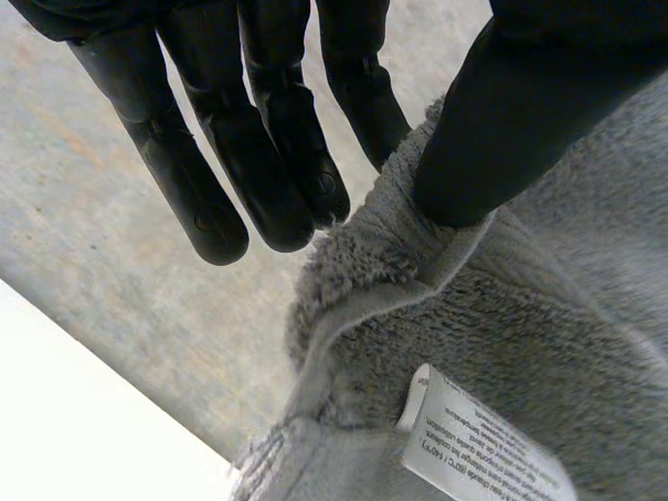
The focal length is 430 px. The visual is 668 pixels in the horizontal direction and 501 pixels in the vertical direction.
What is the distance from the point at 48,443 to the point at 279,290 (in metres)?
0.378

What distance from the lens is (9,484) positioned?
1.676 feet

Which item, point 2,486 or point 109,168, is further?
point 109,168

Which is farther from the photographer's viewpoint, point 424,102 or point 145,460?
point 424,102

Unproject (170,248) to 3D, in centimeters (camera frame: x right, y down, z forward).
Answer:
(-26.0, -0.3, 69.2)

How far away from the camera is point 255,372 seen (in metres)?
0.744

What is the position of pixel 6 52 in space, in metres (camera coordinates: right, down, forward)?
(-0.464, -0.281, 0.616)

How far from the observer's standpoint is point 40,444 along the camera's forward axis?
0.548 m

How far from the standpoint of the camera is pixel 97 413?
0.607 metres

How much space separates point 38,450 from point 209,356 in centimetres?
25.7

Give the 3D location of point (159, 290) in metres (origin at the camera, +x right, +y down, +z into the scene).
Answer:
(-0.280, 0.065, 0.695)

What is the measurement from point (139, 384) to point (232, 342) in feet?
0.530

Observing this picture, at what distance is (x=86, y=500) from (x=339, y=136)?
63.2cm

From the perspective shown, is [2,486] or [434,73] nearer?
[2,486]

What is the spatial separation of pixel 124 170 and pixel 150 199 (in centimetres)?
5.7

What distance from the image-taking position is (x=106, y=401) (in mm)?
627

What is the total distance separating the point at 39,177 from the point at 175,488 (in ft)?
1.623

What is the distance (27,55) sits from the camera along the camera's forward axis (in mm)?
622

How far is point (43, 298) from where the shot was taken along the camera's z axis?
0.660 meters

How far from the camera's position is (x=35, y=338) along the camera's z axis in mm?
620

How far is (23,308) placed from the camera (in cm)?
63.4
